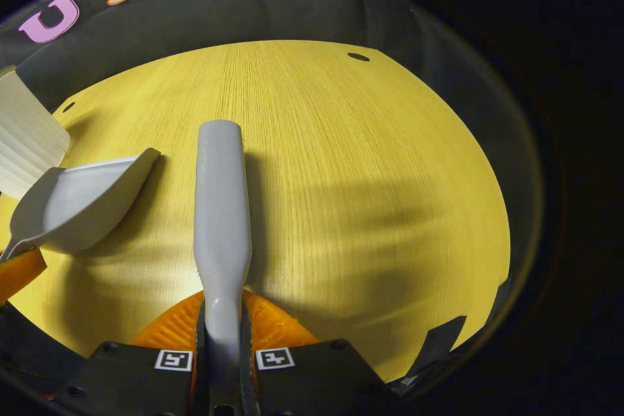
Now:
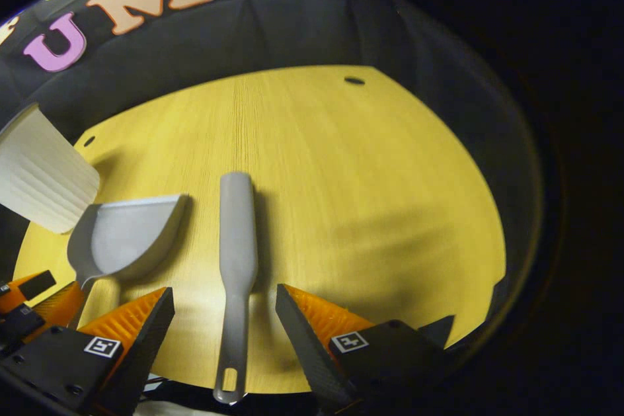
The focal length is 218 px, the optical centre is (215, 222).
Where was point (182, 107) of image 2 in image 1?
[167, 70]
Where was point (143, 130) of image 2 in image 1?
[122, 92]
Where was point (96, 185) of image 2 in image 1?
[64, 147]
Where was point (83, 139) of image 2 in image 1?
[63, 105]
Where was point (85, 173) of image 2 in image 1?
[54, 135]
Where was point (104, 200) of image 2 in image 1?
[70, 163]
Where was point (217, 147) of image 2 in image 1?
[200, 103]
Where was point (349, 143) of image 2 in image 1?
[354, 108]
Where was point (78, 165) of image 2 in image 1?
[46, 125]
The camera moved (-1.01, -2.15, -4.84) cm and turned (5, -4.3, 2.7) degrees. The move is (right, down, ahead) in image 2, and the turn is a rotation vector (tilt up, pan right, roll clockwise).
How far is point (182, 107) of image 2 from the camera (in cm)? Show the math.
Match in image 1: (167, 70)
Lens distortion: too large to triangulate
Depth ≈ 38.0 cm
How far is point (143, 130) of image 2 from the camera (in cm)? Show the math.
Match in image 1: (122, 92)
Lens distortion: too large to triangulate
Depth ≈ 38.5 cm
